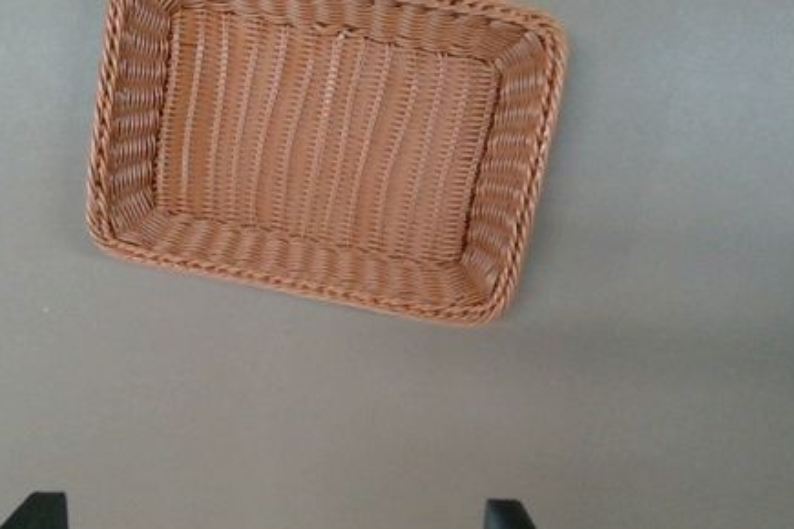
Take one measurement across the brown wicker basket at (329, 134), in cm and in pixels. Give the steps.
Physical span ≈ 34.4 cm
Opposite edges: (98, 88), (541, 176)
Span in the image = √((541 − 98)² + (176 − 88)²) = 452 px
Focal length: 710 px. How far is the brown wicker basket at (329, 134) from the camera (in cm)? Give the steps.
Distance from the camera = focal length × physical span ÷ span in the image = 710 × 34.4 ÷ 452 = 54.0 cm
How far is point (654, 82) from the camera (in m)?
0.578
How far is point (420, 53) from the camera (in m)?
0.576
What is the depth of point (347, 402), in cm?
64.2
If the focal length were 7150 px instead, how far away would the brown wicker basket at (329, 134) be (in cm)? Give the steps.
Distance from the camera = focal length × physical span ÷ span in the image = 7150 × 34.4 ÷ 452 = 544.2 cm
